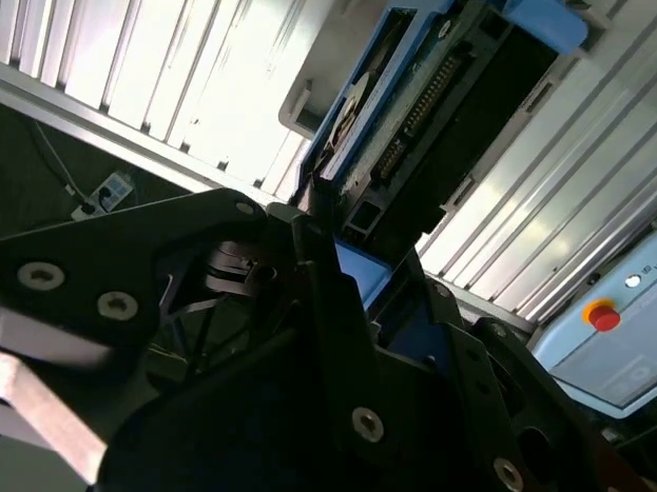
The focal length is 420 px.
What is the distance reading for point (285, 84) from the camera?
0.385 metres

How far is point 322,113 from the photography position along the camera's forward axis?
0.387 m

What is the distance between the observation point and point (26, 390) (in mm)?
65

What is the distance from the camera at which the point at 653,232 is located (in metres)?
0.440

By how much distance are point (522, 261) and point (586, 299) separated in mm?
81

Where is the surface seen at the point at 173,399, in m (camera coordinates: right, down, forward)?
(-0.024, 0.024, 0.064)

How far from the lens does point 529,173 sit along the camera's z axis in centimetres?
43.5

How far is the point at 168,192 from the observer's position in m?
1.320

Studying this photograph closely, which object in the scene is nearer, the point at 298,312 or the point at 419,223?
the point at 298,312

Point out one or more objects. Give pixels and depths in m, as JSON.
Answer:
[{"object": "red button", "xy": [603, 313], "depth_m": 0.463}, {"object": "disk", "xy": [445, 113], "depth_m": 0.114}]

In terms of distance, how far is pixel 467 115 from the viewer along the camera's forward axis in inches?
4.41

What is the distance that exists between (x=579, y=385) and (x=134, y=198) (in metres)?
1.270

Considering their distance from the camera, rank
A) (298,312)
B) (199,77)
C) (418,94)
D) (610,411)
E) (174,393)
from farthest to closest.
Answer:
(610,411) → (199,77) → (418,94) → (298,312) → (174,393)

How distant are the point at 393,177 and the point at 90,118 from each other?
0.379 metres

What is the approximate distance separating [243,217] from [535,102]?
35.4 cm

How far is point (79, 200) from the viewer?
1329mm

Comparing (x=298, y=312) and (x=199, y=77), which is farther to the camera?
(x=199, y=77)

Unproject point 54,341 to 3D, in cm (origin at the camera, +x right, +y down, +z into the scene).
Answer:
(-4.2, 1.5, 6.3)
